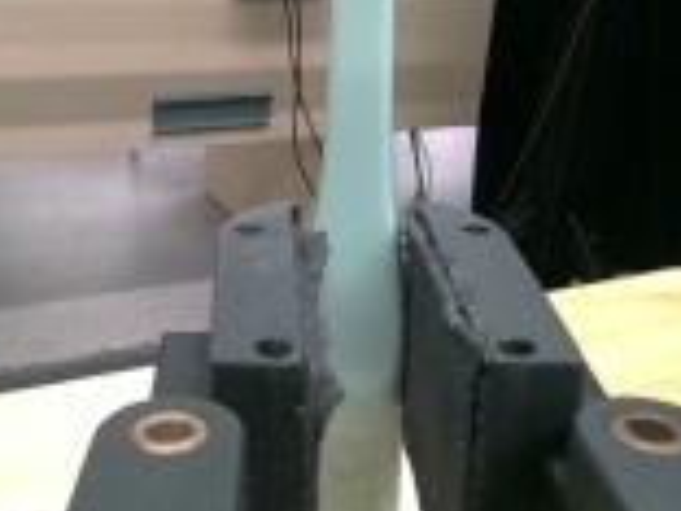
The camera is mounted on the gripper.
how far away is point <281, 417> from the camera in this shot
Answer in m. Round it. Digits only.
0.08

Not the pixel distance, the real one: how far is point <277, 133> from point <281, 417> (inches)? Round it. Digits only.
59

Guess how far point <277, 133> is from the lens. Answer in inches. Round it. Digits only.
62

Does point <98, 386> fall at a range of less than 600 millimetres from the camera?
yes

